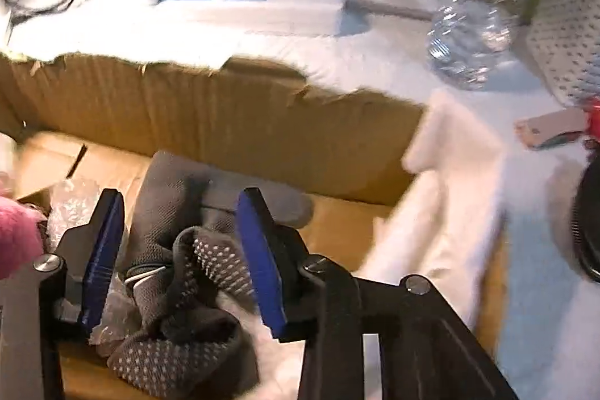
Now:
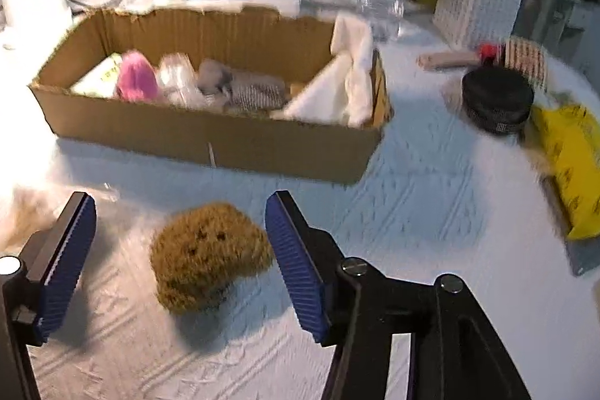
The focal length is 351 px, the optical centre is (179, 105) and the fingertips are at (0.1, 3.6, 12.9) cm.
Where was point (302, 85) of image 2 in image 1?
[344, 212]
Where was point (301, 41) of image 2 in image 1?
[348, 137]
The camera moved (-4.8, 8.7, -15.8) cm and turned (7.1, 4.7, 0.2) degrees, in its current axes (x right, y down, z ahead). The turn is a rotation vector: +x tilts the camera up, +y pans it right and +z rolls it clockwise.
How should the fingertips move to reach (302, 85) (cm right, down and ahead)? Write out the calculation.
Match in image 1: (344, 212)
Lens distortion: significant, but it mostly cancels in the depth
Corrected for the turn = (344, 212) rotated by (-7.1, -4.7, -0.2) degrees = (317, 256)
Parallax in y = 256 - 85 = 171 px
Pixels from centre = 256 - 105 = 151 px
Depth = (focal length * move down - pixels from centre * move ahead) / parallax = (351 * 8.7 - 151 * (-15.8)) / 171 = (3053.7 - (-2385.8)) / 171 = 5439.5 / 171 = 31.8 cm
Right of the camera ~ 11.7 cm
Down from the camera ~ -1.9 cm
Offset = (right, down, depth) - fingertips = (11.7, -1.9, 31.8) - (0.1, 3.6, 12.9) = (11.6, -5.5, 18.9) cm
Would the fingertips close on that exact spot? no
